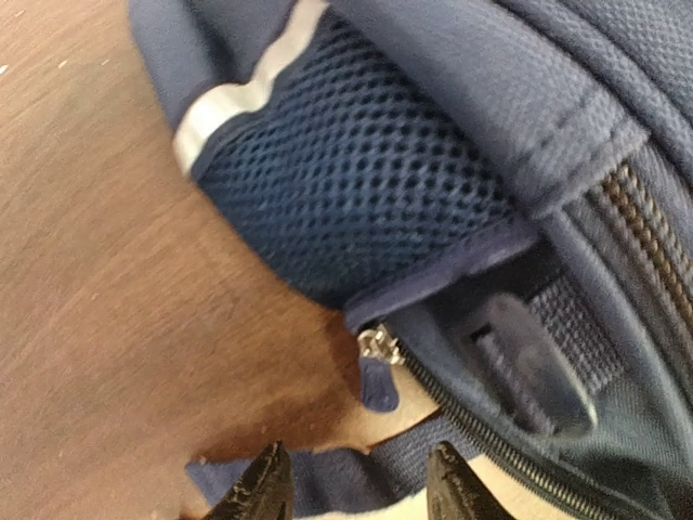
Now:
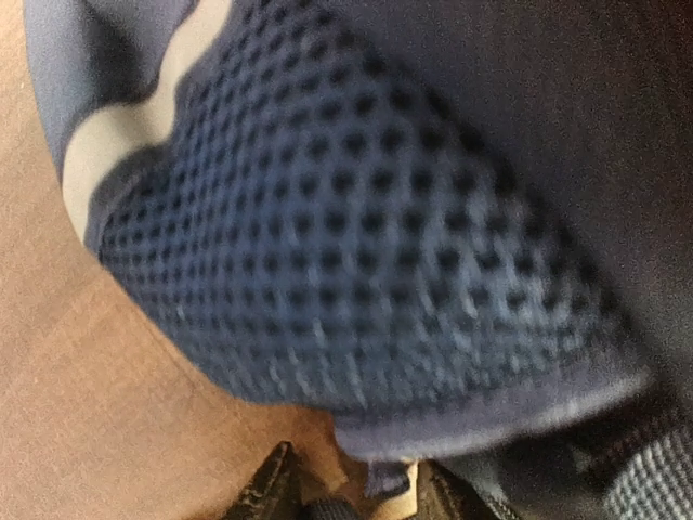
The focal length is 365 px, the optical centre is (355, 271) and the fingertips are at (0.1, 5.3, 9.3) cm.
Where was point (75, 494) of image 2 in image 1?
[110, 400]
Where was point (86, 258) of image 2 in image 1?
[162, 194]
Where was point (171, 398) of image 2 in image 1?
[215, 310]
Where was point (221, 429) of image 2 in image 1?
[253, 338]
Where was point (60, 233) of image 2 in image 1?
[135, 178]
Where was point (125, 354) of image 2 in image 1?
[180, 274]
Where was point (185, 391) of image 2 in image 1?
[228, 305]
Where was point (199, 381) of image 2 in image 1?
[241, 296]
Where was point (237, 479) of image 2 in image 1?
[260, 383]
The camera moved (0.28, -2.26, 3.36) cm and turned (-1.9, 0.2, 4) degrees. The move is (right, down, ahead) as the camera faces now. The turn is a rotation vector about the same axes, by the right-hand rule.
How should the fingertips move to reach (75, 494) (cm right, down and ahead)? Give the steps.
In image 1: (110, 400)
Lens distortion: too large to triangulate
Estimated depth: about 8.3 cm
Right of the camera: about -9.7 cm
Down from the camera: about 7.7 cm
Offset = (right, down, depth) - fingertips = (-9.7, 7.7, 8.3) - (0.1, 5.3, 9.3) = (-9.8, 2.4, -1.0) cm
Between the fingers? no
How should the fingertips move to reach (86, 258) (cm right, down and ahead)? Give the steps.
In image 1: (162, 194)
Lens distortion: too large to triangulate
Estimated depth: about 9.0 cm
Right of the camera: about -8.2 cm
Down from the camera: about -0.4 cm
Offset = (right, down, depth) - fingertips = (-8.2, -0.4, 9.0) - (0.1, 5.3, 9.3) = (-8.3, -5.7, -0.3) cm
Between the fingers? no
